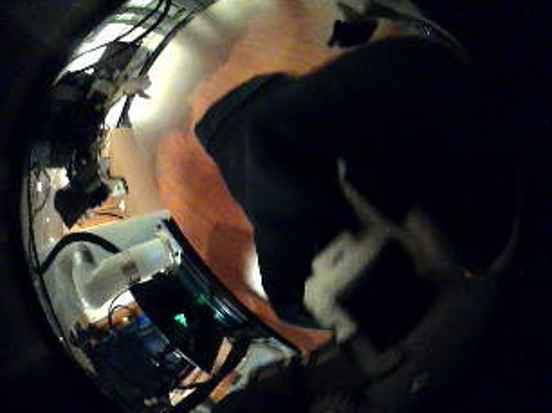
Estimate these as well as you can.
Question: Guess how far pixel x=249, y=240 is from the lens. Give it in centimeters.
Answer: 17.5 centimeters, roughly.

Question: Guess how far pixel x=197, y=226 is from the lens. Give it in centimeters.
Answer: 20.3 centimeters, roughly.

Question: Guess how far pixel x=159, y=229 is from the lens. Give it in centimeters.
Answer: 32.5 centimeters, roughly.

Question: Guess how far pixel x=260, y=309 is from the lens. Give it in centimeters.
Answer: 19.7 centimeters, roughly.

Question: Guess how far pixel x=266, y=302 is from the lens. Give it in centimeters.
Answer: 18.9 centimeters, roughly.

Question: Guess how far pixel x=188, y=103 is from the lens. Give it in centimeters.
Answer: 16.8 centimeters, roughly.

